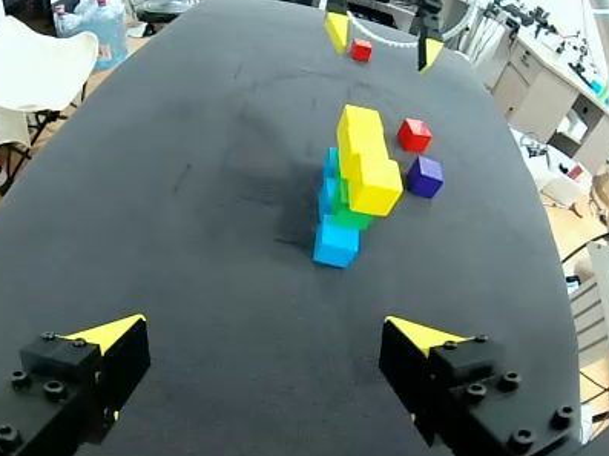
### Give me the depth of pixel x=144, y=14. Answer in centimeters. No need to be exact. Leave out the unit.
107

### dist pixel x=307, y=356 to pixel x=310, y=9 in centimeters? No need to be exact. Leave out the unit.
76

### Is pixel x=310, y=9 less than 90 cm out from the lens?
Yes

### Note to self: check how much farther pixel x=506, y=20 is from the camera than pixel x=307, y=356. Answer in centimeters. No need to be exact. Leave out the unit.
143

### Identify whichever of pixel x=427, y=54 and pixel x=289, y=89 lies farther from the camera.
pixel x=289, y=89

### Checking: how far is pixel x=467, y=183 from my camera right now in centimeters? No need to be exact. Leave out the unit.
39

